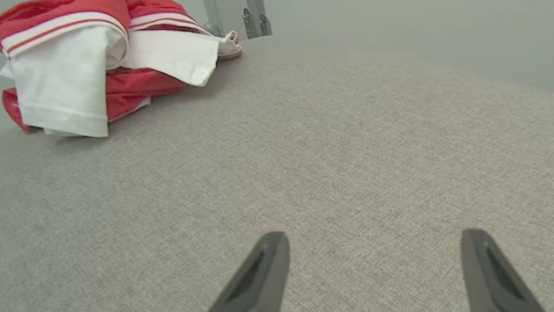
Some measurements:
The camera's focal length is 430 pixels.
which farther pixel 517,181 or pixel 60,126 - Pixel 60,126.
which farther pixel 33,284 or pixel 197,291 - Pixel 33,284.
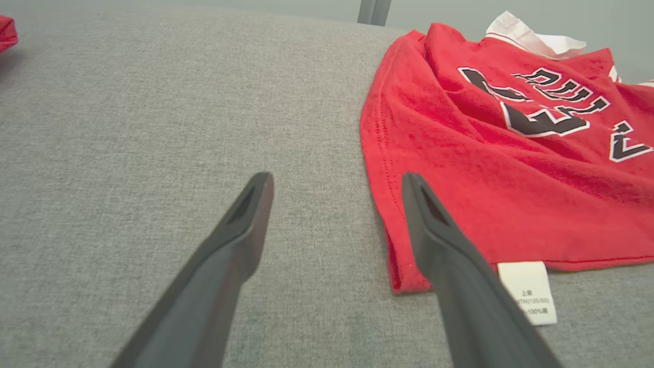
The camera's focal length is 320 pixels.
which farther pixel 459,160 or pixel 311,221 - Pixel 459,160.
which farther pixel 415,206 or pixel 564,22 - Pixel 564,22.
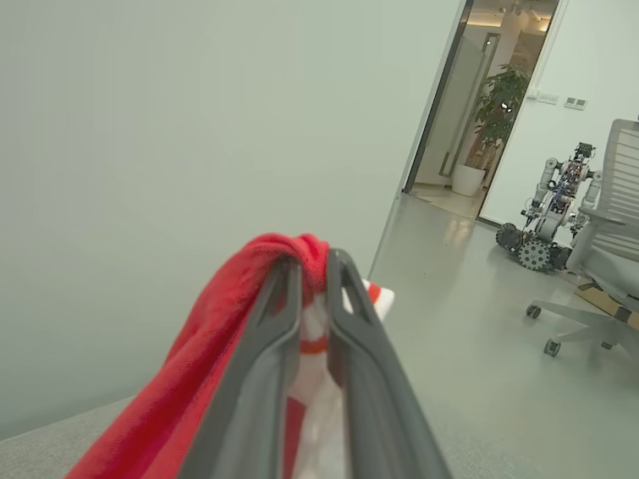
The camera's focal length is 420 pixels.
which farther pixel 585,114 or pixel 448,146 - Pixel 448,146.
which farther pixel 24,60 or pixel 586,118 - Pixel 586,118.
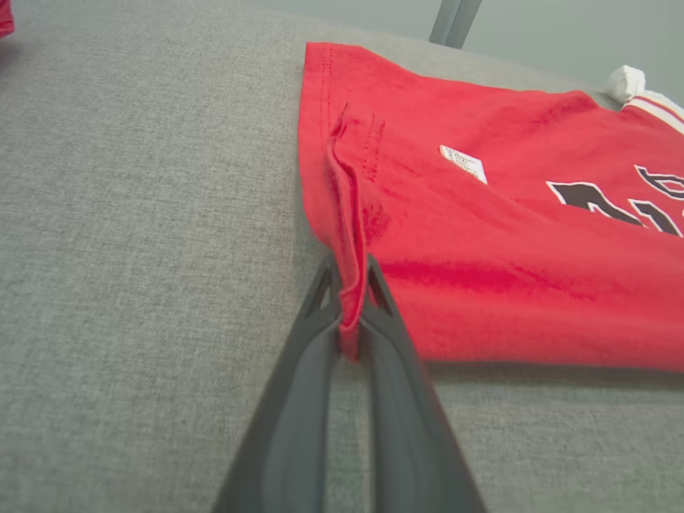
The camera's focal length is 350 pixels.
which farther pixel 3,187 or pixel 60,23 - Pixel 60,23.
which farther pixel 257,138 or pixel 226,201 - Pixel 257,138.
